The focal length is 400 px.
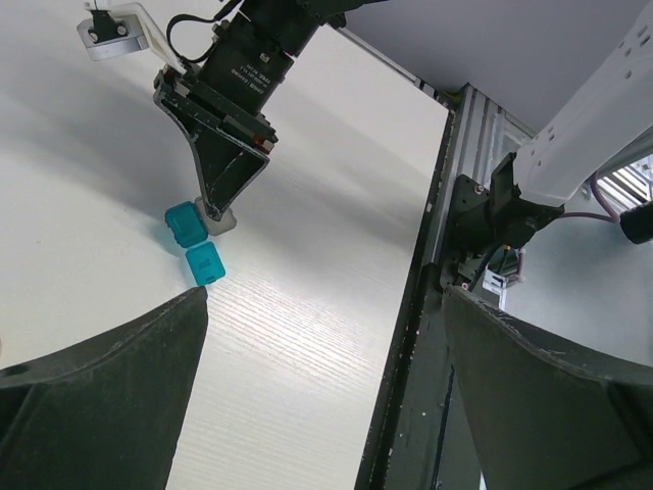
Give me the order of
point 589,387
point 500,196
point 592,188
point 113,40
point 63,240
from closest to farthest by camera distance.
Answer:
point 589,387 → point 113,40 → point 63,240 → point 500,196 → point 592,188

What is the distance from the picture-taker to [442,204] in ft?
1.86

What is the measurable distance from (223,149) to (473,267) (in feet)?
1.20

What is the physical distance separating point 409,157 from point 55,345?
1.561ft

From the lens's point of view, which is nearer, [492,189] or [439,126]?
[492,189]

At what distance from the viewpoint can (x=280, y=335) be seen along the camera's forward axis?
0.40m

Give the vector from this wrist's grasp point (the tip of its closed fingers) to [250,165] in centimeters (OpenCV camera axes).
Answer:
(-6.8, -8.9, 19.9)

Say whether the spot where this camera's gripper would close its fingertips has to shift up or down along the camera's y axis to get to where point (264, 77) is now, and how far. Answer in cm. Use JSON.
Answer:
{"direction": "up", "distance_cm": 15.1}

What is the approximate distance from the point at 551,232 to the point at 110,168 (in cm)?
64.6

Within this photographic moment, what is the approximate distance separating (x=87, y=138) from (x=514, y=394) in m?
0.43

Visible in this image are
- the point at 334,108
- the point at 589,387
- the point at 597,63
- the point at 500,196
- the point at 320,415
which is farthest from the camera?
the point at 597,63

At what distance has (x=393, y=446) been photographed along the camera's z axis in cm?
41.4

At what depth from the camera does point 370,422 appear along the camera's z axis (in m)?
0.42

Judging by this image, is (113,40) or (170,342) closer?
(170,342)

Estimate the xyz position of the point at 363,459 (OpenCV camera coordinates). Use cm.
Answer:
(3.4, 21.4, 40.0)

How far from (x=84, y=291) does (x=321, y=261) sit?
9.21 inches

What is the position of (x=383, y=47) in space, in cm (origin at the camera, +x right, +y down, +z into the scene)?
(9.3, -35.2, 69.5)

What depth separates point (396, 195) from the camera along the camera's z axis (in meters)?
0.54

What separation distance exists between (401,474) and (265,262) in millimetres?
259

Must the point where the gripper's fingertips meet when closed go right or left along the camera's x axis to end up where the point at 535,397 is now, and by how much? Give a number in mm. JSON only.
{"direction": "right", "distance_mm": 45}

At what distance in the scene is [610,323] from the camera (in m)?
0.64

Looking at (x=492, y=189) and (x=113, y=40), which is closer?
(x=113, y=40)

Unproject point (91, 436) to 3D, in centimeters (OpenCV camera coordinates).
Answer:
(-4.7, 3.7, 7.7)

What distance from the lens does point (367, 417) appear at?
41.4 cm

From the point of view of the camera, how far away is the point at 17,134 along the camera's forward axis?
363 millimetres

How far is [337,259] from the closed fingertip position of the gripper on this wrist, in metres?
0.32

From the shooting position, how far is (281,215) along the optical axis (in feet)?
1.49
